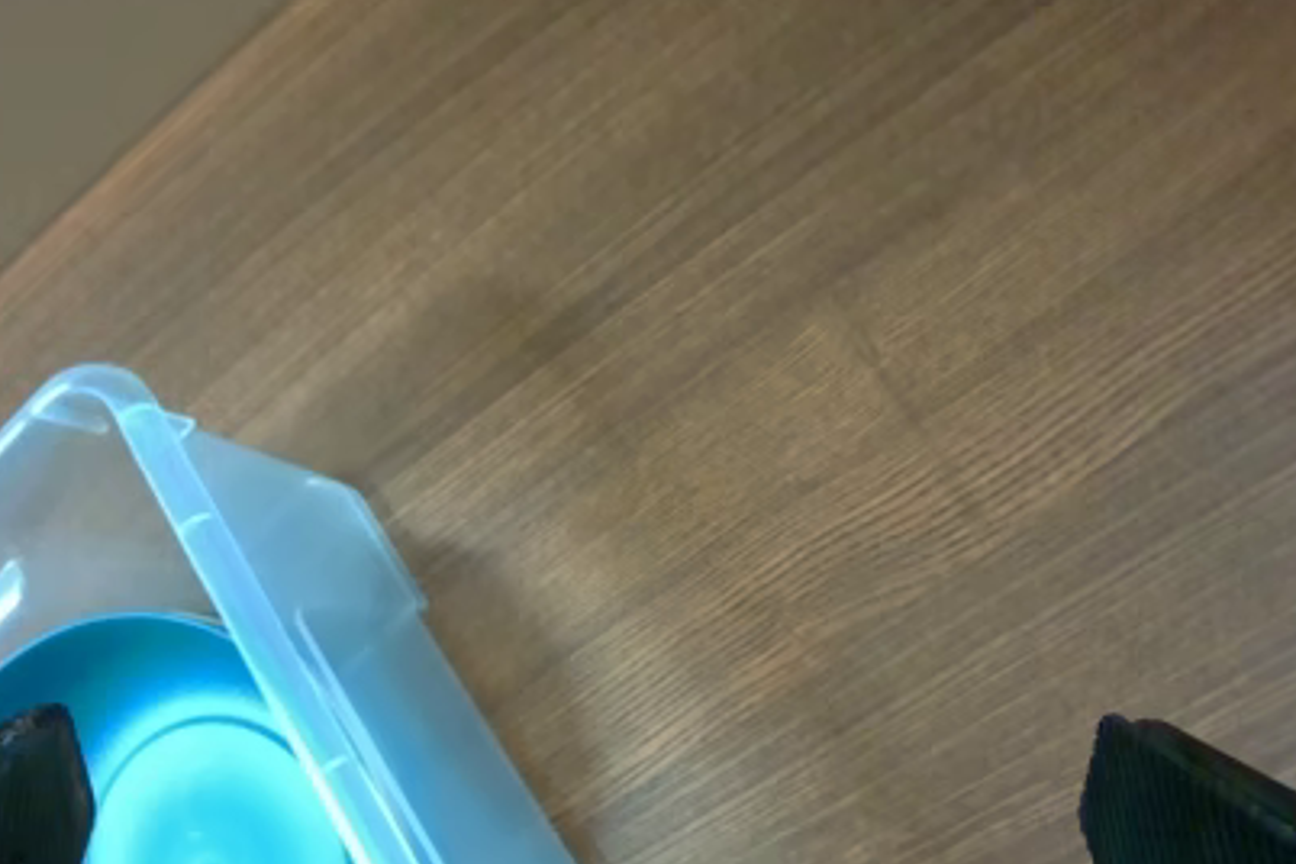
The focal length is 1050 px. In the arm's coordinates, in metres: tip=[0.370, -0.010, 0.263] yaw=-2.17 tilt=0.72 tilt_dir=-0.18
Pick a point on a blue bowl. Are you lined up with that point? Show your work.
Blue bowl: at (217, 862)
Spot straight below the gripper: (893, 653)
Error right in the picture ≈ -0.239 m
Error up in the picture ≈ -0.079 m
Picture right, in the arm's axes = (cos(yaw), sin(yaw)) = (cos(-2.17), sin(-2.17)) = (-0.564, -0.826)
Picture up, in the arm's axes = (-sin(yaw), cos(yaw)) = (0.826, -0.564)
Move = error right × picture right + error up × picture up = -0.239 × (-0.564, -0.826) + (-0.079) × (0.826, -0.564) = (0.070, 0.242) m
Target = tip + move = (0.370, -0.010) + (0.070, 0.242) = (0.440, 0.232) m
Length of the move = √(0.070² + 0.242²) = 0.252 m
Lined up (within 0.02 m)? 0.252 ≥ 0.02, so no
